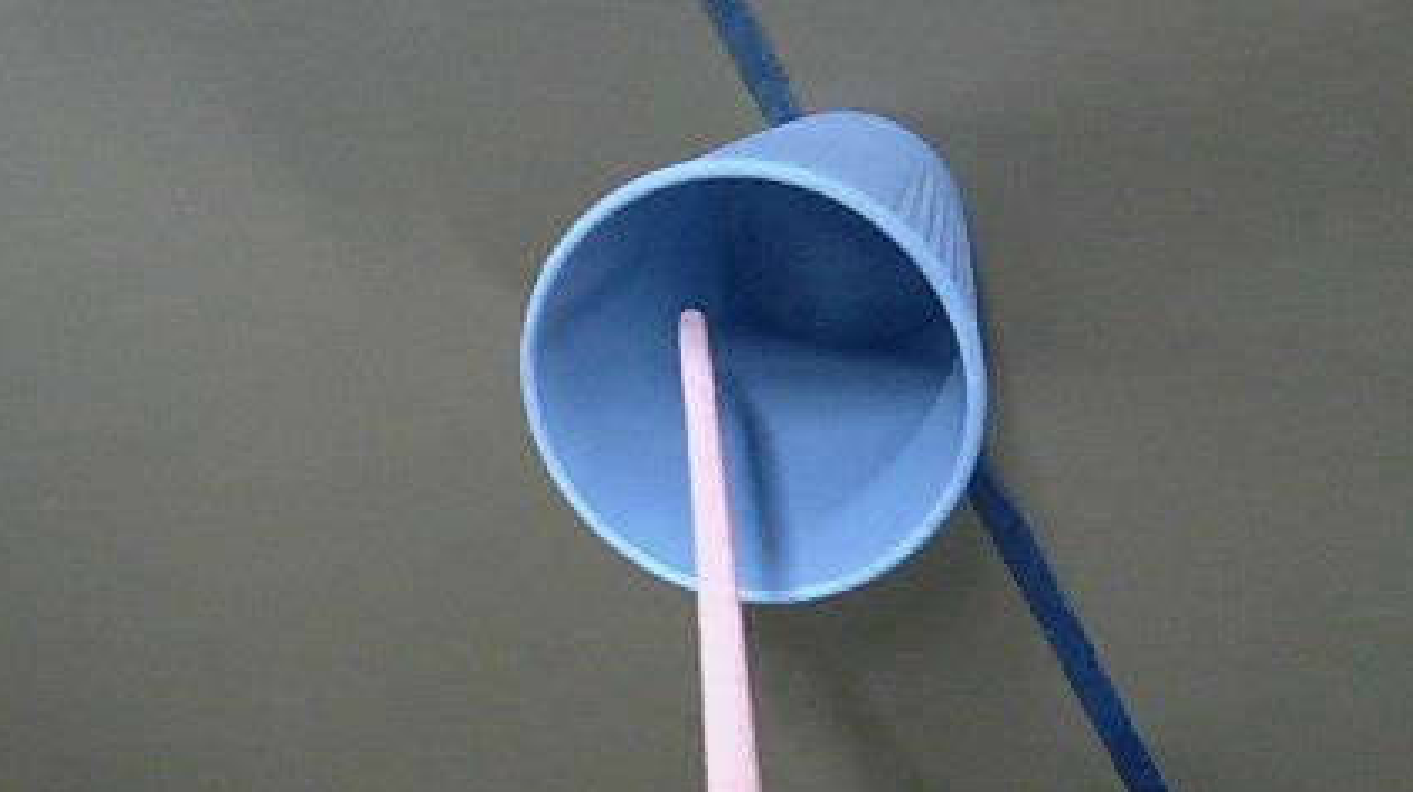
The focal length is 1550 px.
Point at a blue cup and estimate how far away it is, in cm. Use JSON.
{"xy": [817, 239], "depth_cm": 35.7}
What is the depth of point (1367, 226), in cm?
33.0
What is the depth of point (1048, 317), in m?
0.358
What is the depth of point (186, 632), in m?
0.479
